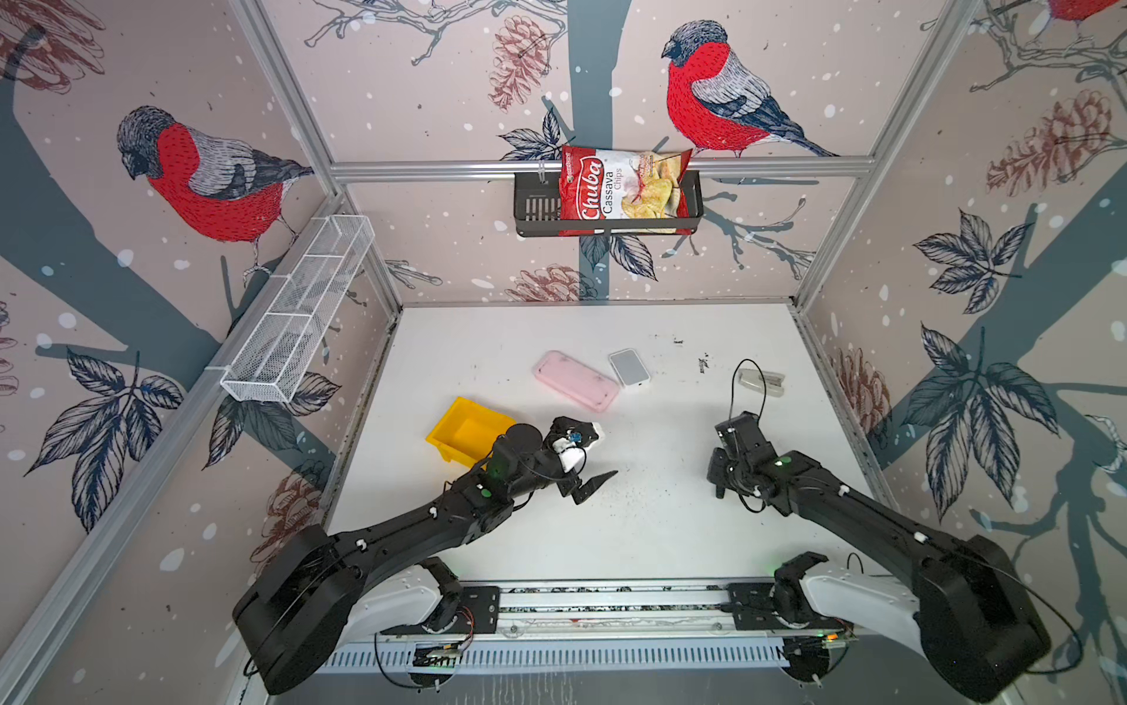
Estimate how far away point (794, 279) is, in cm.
122.4
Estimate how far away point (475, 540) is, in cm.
60.9
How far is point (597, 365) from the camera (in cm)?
108.6
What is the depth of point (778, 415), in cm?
102.2
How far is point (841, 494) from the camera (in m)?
0.546
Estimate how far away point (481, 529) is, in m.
0.606
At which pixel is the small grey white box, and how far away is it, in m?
(630, 370), 1.062 m
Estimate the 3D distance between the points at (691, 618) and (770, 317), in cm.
81.0
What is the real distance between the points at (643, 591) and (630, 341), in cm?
58.4
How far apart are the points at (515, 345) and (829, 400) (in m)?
0.791
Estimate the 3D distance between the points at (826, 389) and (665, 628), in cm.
68.2
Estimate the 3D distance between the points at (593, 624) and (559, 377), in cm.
51.3
